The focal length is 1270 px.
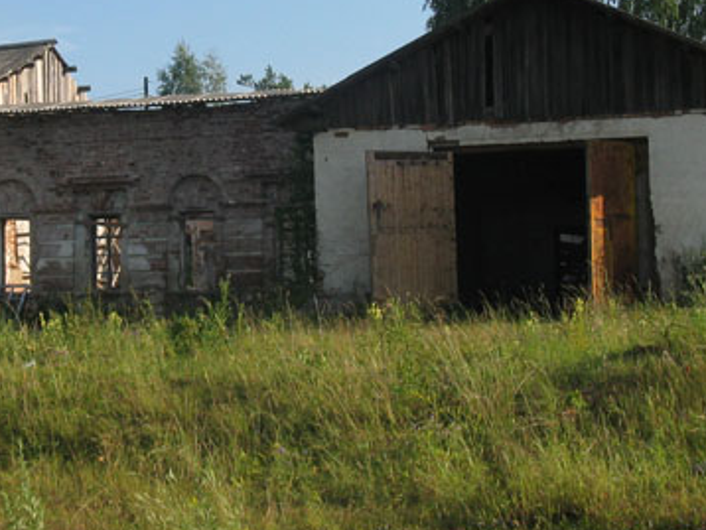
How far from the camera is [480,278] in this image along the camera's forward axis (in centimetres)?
2706

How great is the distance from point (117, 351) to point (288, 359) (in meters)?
2.04

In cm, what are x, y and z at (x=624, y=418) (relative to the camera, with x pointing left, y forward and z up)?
(-214, 1068, -121)

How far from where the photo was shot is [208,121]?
21991mm

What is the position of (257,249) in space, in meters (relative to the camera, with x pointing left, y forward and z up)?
(1.66, 21.97, 0.27)

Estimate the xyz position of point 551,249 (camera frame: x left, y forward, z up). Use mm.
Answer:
(-4023, 26919, 358)

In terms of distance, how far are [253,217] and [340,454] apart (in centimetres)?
1207

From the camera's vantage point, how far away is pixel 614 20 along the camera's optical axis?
62.8 feet

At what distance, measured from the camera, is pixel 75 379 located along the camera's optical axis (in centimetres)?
1224

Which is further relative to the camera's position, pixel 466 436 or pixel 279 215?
pixel 279 215

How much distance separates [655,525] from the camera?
8590 mm

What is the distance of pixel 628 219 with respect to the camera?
19194 mm

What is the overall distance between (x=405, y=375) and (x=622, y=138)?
888cm

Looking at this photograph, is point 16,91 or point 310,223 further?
point 16,91

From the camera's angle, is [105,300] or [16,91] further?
[16,91]

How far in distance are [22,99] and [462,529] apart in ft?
74.1

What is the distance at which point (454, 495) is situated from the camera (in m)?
9.08

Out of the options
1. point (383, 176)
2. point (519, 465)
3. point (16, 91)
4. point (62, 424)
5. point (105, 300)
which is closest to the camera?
point (519, 465)

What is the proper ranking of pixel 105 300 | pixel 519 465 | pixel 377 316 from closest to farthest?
1. pixel 519 465
2. pixel 377 316
3. pixel 105 300

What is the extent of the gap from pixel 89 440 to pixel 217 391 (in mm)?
1402

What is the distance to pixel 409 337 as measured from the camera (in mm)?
13404

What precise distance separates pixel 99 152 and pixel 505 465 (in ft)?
48.1

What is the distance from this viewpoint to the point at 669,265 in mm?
19166
